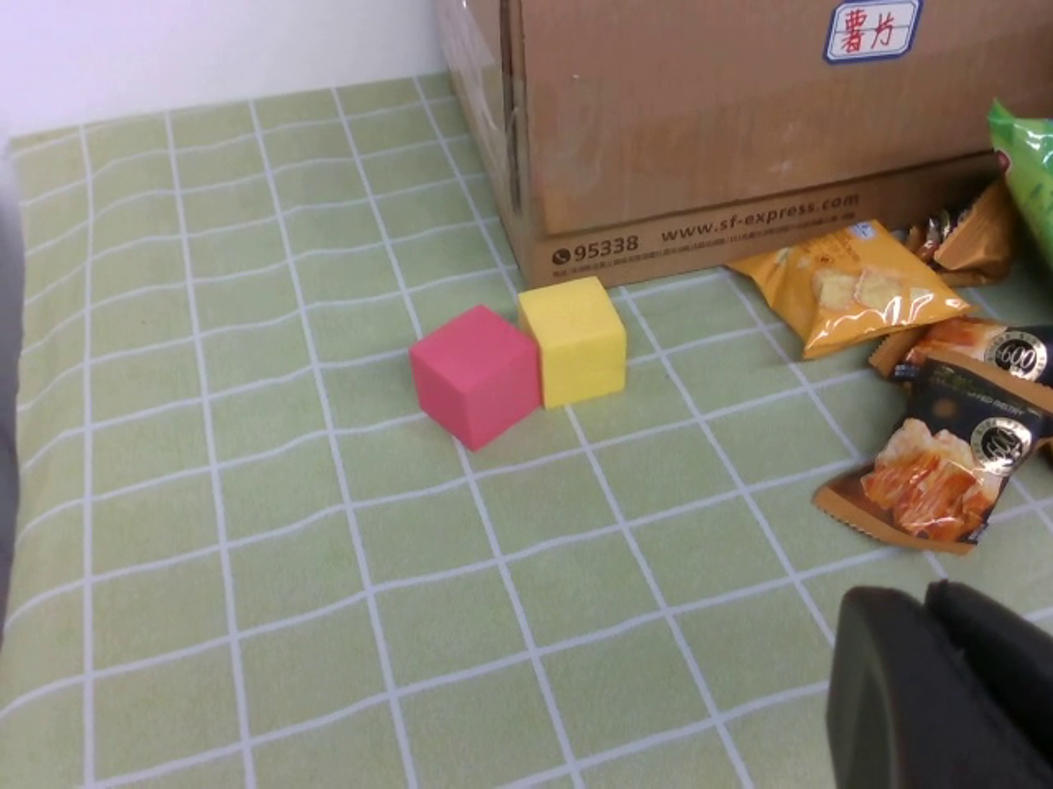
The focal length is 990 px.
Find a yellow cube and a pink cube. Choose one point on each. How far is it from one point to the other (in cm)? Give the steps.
Yellow cube: pixel (571, 321), depth ≈ 40.7 cm
Pink cube: pixel (477, 369), depth ≈ 39.0 cm
Difference across the image ≈ 4.3 cm
Depth difference = 40.7 − 39.0 = 1.7 cm
Distance = √(difference across the image² + depth difference²) = √(4.3² + 1.7²) = 4.6 cm
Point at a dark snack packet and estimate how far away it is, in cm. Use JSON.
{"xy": [974, 419], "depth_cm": 37.1}
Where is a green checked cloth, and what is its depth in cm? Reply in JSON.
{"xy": [275, 587], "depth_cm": 36.9}
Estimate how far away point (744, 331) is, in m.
0.453
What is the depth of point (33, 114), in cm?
59.8
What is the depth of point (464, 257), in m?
0.502
